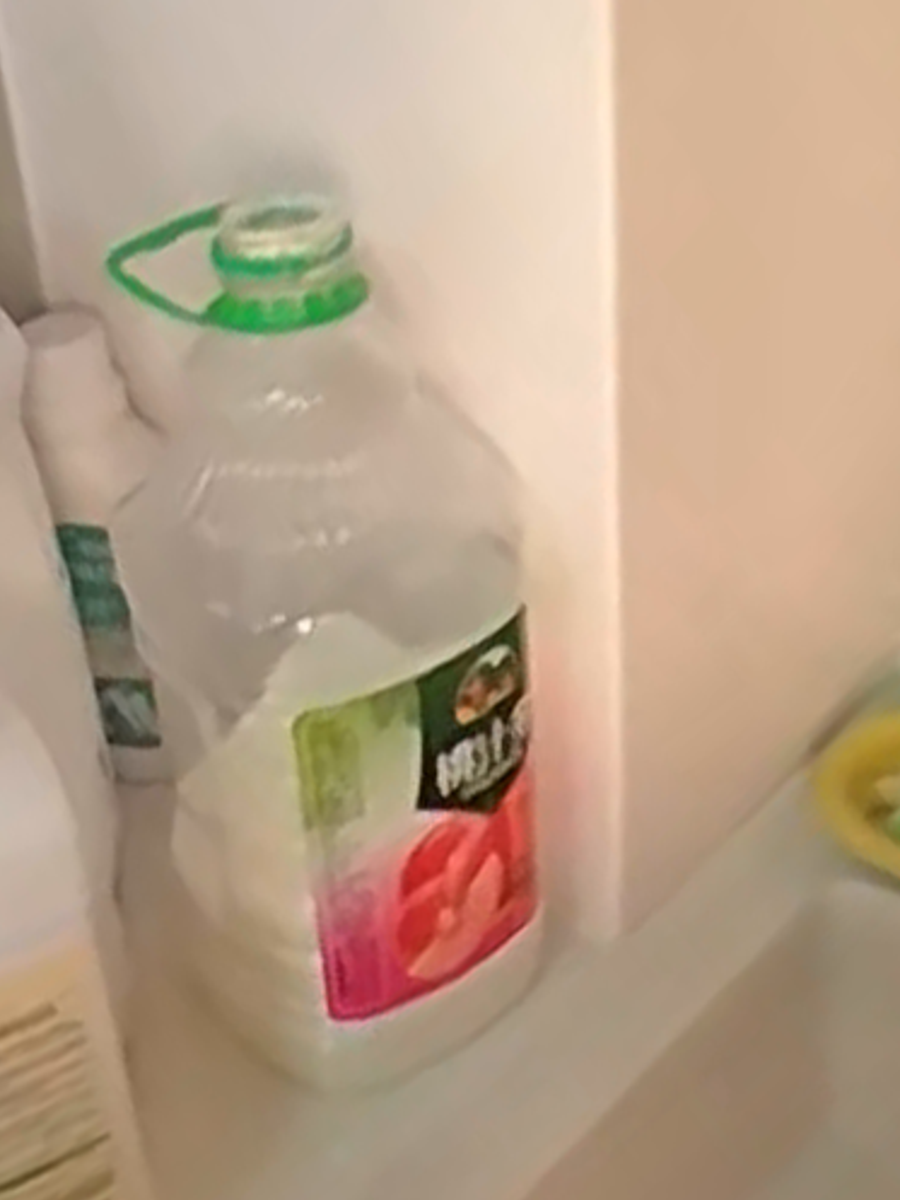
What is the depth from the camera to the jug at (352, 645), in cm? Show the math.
Opposite edges: (256, 198), (426, 1065)
Physical size across the view ≈ 28.2 cm
Size in the image = √((426 − 256)² + (1065 − 198)²) = 884 px
Focal length ≈ 1900 px
Depth = focal length × physical size / size in the image = 1900 × 28.2 / 884 = 60.6 cm
